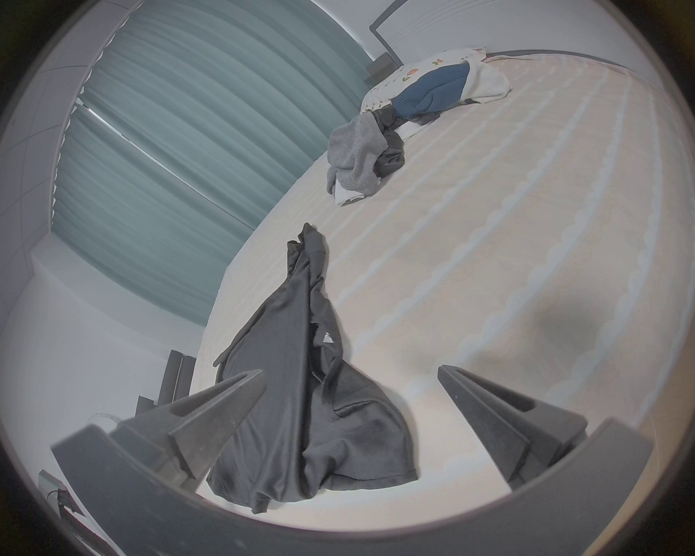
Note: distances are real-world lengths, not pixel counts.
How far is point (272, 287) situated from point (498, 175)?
1.651 ft

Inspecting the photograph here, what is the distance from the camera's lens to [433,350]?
0.153m

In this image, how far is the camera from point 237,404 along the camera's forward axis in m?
0.062

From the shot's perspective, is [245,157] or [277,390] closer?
[277,390]

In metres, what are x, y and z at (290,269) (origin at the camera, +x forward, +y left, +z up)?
(0.404, 0.124, 0.020)

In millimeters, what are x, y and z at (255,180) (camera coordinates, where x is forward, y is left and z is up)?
(1290, 725, 775)

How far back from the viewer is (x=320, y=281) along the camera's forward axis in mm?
313

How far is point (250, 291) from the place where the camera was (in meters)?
0.584

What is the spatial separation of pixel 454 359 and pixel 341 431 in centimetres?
12.6

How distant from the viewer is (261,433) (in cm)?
22.6

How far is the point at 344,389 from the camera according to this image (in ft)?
0.607

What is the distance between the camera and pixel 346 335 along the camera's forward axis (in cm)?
23.0

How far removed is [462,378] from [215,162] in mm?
1748

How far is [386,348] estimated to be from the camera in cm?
18.5

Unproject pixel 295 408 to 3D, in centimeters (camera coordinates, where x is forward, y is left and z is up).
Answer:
(18.9, 6.1, -15.4)

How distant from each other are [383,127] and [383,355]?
465 mm

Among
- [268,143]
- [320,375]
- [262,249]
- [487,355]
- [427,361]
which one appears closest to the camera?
[487,355]

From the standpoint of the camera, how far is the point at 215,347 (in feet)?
2.003

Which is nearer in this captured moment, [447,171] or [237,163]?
[447,171]

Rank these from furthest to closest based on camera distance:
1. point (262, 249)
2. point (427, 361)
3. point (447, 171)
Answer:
point (262, 249) > point (447, 171) > point (427, 361)

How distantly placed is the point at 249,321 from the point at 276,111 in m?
1.453

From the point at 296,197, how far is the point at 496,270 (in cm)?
86.5

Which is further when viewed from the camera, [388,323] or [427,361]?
[388,323]
